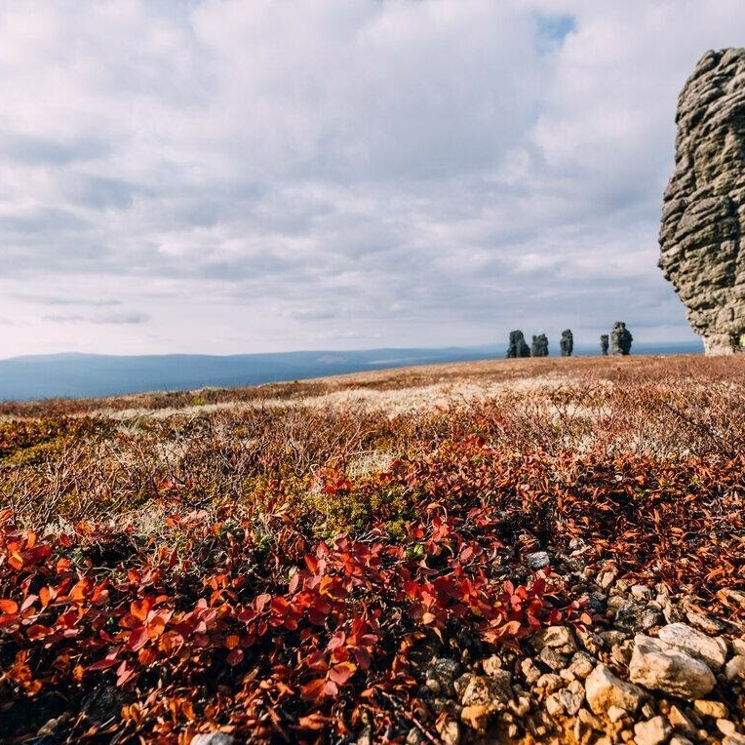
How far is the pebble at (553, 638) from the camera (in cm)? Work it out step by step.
Edge pixels: (530, 640), (575, 639)
Physical size ≈ 33.6 cm
Apparent size = sqrt((575 - 530)^2 + (640 - 639)^2) = 45 px
Focal length ≈ 440 px
Distance from the camera = focal length * physical size / apparent size = 440 * 33.6 / 45 = 328.5 cm
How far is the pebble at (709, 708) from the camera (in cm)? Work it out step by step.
Edge pixels: (693, 706), (728, 711)
Physical size ≈ 21.5 cm
Apparent size = sqrt((728 - 693)^2 + (711 - 706)^2) = 35 px
Distance from the camera = focal length * physical size / apparent size = 440 * 21.5 / 35 = 270.3 cm
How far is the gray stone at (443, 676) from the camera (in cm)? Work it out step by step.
Edge pixels: (425, 673), (461, 673)
Physical size ≈ 25.3 cm
Apparent size = 461 - 425 = 36 px
Distance from the camera = focal length * physical size / apparent size = 440 * 25.3 / 36 = 309.2 cm
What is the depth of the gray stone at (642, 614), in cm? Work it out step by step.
Edge pixels: (615, 617), (663, 617)
Physical size ≈ 39.0 cm
Apparent size = 663 - 615 = 48 px
Distance from the camera = focal length * physical size / apparent size = 440 * 39.0 / 48 = 357.5 cm
